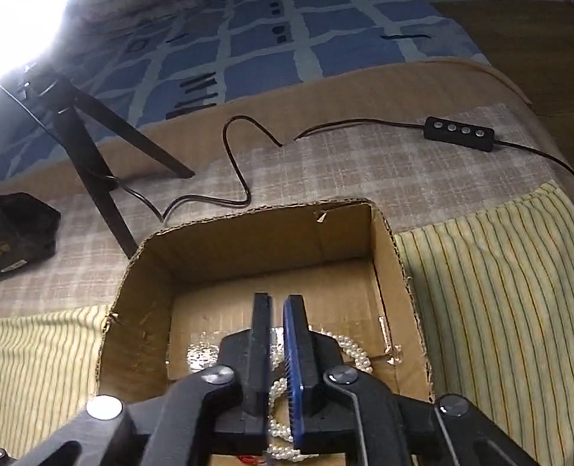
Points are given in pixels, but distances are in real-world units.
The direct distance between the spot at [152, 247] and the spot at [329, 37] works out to 46.4 centimeters.
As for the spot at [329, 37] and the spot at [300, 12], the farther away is the spot at [300, 12].
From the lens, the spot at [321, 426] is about 6.9 centimeters away.
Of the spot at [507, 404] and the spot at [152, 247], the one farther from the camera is the spot at [152, 247].
